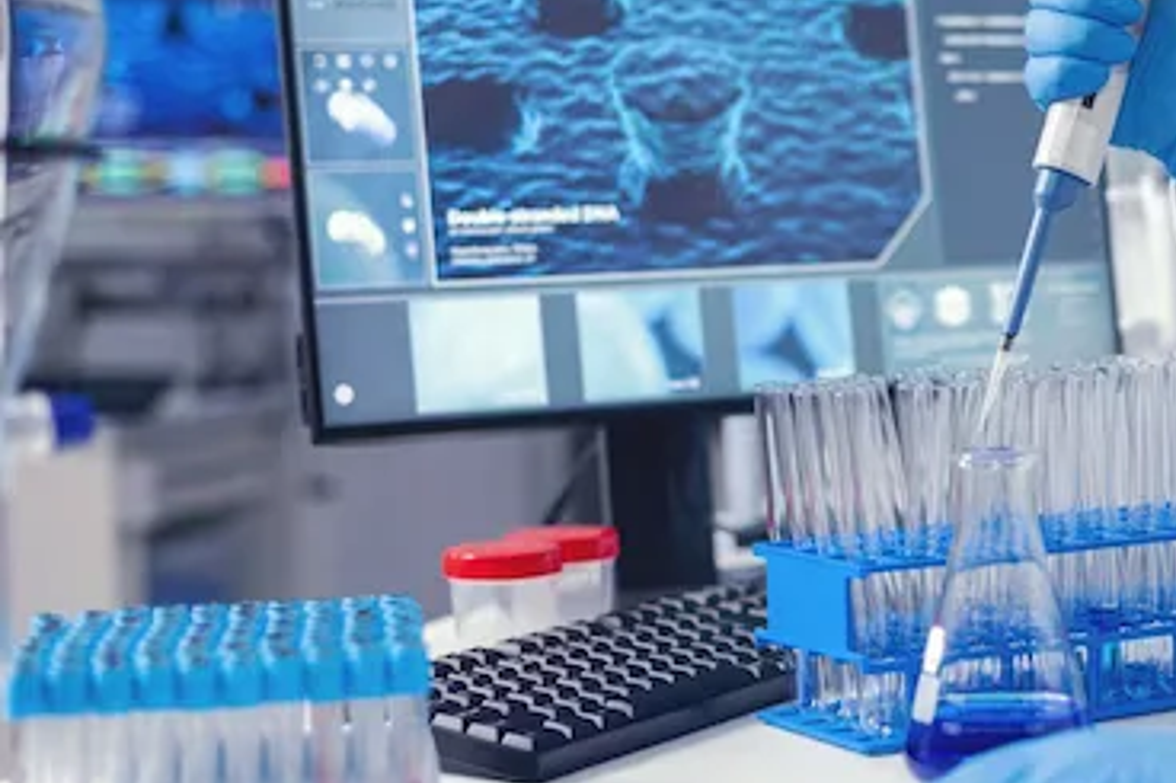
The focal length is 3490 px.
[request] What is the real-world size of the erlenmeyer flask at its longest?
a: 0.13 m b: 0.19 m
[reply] a
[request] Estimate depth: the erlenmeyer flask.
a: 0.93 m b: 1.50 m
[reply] b
